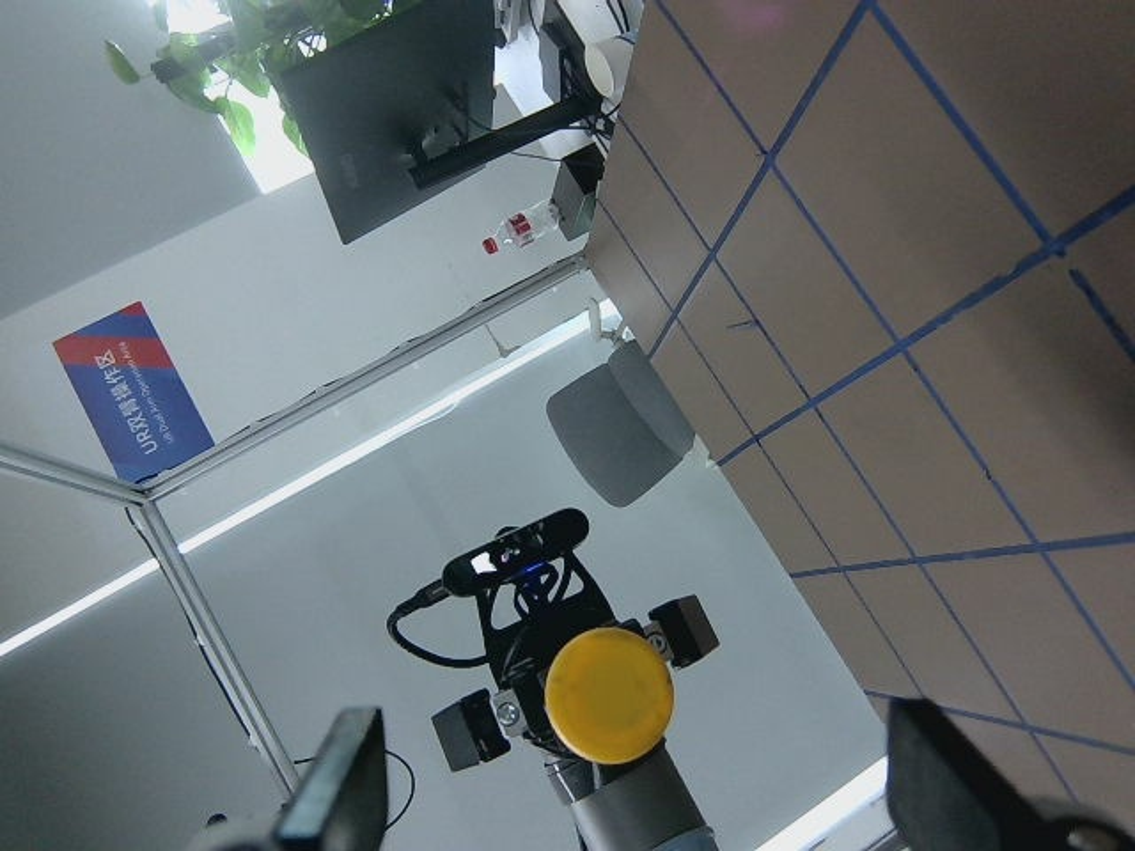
Q1. How much is the width of the yellow button at pixel 609,690? Roughly is fine.
A1. 39 mm

Q2. How far is the yellow button at pixel 609,690 from where the picture was taken? Roughly is fine.
A2. 250 mm

